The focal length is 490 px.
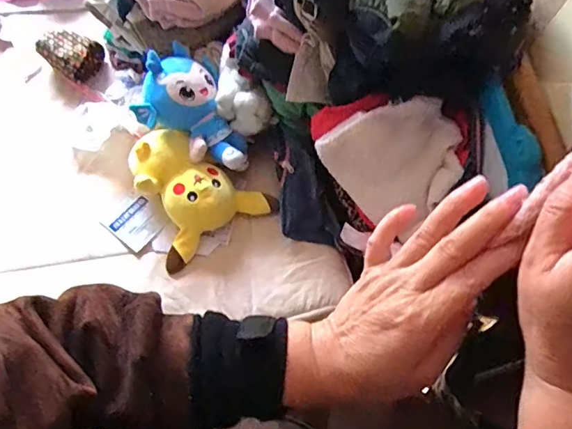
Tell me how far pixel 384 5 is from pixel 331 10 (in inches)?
4.55

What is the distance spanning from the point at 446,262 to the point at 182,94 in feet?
2.633

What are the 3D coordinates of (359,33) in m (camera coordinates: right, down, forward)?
(0.118, -0.298, 0.829)

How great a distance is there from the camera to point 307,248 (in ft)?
3.336

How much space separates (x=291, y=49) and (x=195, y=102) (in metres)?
0.218

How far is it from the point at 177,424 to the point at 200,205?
69.4 centimetres

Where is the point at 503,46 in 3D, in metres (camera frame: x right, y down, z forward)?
(0.352, -0.276, 0.847)

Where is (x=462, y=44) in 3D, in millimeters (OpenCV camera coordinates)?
(284, -279, 839)

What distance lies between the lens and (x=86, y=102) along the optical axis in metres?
1.145

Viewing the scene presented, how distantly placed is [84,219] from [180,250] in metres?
0.235

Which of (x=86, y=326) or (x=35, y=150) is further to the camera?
(x=35, y=150)

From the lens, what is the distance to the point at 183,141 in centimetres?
102.2

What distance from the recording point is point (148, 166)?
988 mm

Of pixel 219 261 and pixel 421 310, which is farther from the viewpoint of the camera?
pixel 219 261

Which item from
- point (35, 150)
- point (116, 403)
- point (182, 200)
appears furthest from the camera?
point (35, 150)

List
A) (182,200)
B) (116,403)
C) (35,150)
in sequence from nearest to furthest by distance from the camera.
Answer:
1. (116,403)
2. (182,200)
3. (35,150)

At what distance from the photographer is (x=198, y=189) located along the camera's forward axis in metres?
0.969

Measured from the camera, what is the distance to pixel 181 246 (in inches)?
38.92

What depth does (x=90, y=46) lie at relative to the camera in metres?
1.158

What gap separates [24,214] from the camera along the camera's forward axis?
3.492 feet

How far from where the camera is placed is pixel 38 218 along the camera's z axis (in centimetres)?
106.7

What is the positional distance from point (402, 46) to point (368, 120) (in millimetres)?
142

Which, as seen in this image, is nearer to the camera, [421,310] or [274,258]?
[421,310]
